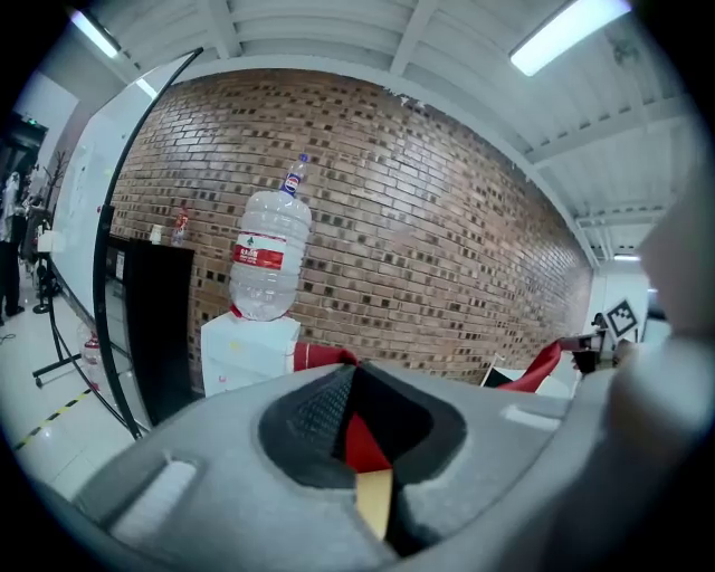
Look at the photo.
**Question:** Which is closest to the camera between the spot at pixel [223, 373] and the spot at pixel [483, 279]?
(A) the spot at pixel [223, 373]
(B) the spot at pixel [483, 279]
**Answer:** (A) the spot at pixel [223, 373]

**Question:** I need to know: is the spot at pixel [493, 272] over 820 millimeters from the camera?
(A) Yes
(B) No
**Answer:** (A) Yes

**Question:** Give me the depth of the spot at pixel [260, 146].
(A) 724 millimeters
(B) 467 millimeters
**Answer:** (A) 724 millimeters

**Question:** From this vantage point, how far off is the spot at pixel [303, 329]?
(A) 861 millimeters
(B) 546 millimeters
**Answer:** (A) 861 millimeters

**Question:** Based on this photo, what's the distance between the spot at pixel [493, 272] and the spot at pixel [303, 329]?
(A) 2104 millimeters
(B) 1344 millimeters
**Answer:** (B) 1344 millimeters

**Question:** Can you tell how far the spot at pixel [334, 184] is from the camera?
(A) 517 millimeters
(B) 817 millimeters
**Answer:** (B) 817 millimeters

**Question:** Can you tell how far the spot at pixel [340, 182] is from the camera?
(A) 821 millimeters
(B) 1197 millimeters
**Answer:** (A) 821 millimeters

